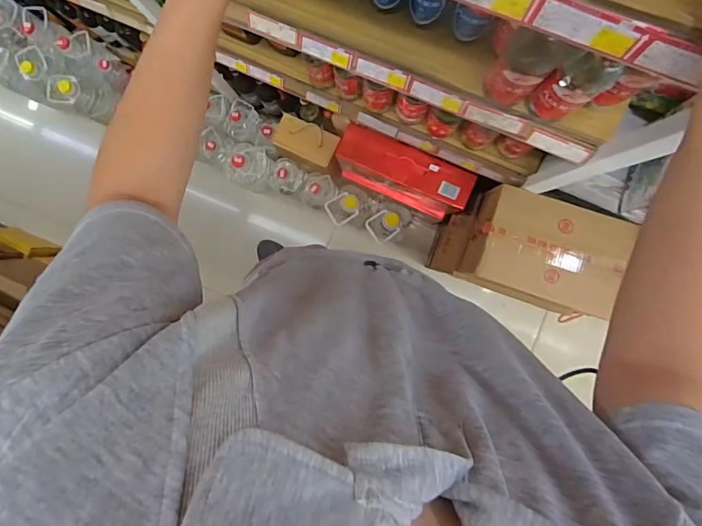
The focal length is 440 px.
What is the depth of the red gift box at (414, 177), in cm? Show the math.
Edge pixels: (337, 145), (468, 201)
Real size ≈ 39.8 cm
Apparent size = √((468 - 337)² + (201 - 145)²) = 142 px
Depth = focal length × real size / apparent size = 440 × 39.8 / 142 = 123.3 cm
